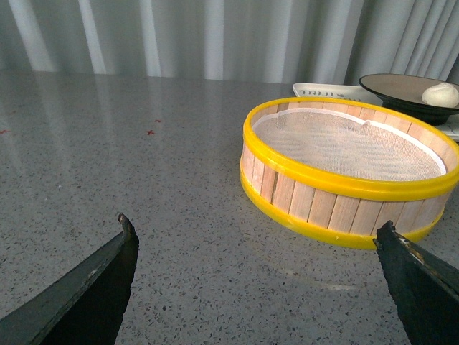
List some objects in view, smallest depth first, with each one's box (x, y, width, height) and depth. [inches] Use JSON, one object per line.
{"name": "round wooden yellow-rimmed tub", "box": [240, 98, 219, 151], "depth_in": 9.2}
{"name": "white round food item", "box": [422, 83, 37, 25], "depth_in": 17.4}
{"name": "white tray", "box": [293, 83, 166, 58], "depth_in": 20.1}

